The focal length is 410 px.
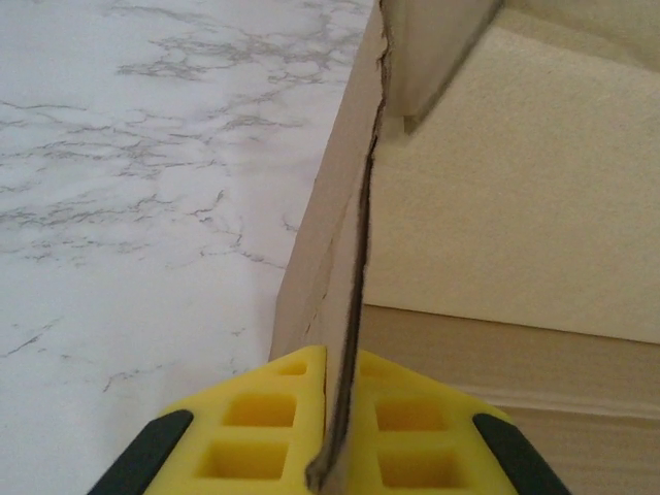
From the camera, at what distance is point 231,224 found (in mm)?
241

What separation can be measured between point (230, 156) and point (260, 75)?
4.40 inches

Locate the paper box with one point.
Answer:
(495, 227)

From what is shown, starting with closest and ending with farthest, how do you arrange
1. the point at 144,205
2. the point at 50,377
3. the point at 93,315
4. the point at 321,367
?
1. the point at 321,367
2. the point at 50,377
3. the point at 93,315
4. the point at 144,205

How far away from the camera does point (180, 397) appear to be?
6.92 inches

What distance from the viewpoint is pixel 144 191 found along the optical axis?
0.781ft

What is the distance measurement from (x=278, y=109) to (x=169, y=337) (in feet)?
0.680

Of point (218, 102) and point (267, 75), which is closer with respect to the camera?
point (218, 102)

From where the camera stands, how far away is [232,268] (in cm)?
22.3

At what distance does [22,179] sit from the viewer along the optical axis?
0.219 metres

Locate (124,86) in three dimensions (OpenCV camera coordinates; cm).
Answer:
(-14.8, -11.6, 29.0)

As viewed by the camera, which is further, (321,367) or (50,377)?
(50,377)

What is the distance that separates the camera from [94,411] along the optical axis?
163 millimetres

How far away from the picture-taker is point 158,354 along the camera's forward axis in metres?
0.184

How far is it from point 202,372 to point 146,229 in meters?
0.088

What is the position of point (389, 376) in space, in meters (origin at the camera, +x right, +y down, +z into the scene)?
(0.012, 0.025, 0.077)

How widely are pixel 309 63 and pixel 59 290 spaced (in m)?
0.299

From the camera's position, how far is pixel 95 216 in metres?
0.219
